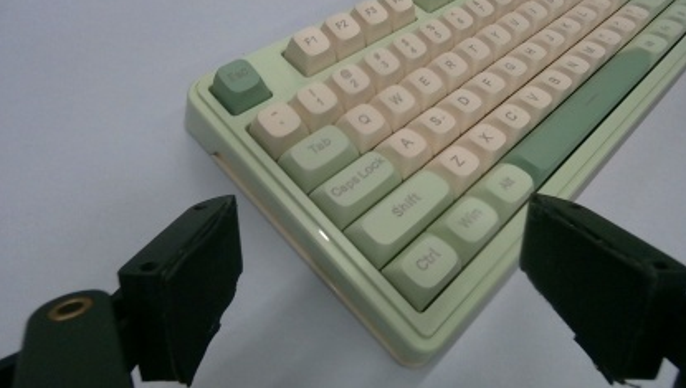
Camera distance of the surface at [281, 33]?
1: 0.224 meters
2: 0.351 meters
1: 0.224 meters
whether the surface at [385, 236] is farther from the viewer than the surface at [17, 30]
1: No
2: Yes
1: No
If I'm looking through this camera, how far away is the surface at [409, 42]?
1: 0.170 meters
2: 0.090 meters
1: 0.170 meters
From this vantage point, how far off is the surface at [666, 236]?
1: 0.090 meters
2: 0.161 meters
3: 0.287 meters
2: 0.161 meters
How far back from the lens is the surface at [70, 200]?
1: 0.153 meters
2: 0.280 meters
1: 0.153 meters
What's the camera depth reading for the surface at [58, 213]?
1: 0.294 meters
2: 0.149 meters
3: 0.076 meters
4: 0.579 meters
2: 0.149 meters
